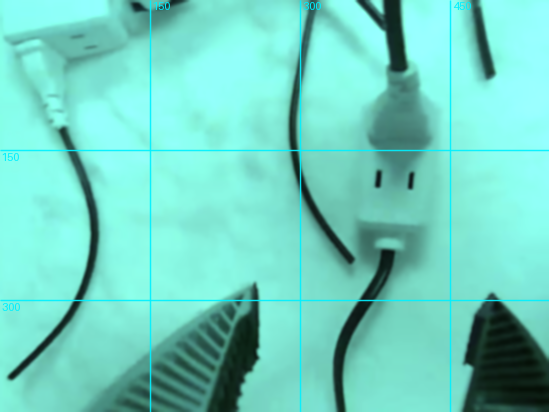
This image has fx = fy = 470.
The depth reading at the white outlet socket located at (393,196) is 174 mm.
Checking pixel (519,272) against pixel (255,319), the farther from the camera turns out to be pixel (519,272).
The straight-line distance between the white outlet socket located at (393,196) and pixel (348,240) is 25 mm.
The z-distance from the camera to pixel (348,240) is 184 mm.
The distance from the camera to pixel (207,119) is 196 mm.
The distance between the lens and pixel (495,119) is 175 mm.
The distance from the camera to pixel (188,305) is 195 mm.
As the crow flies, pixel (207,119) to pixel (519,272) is 133 mm.
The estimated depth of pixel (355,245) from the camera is 183 mm.
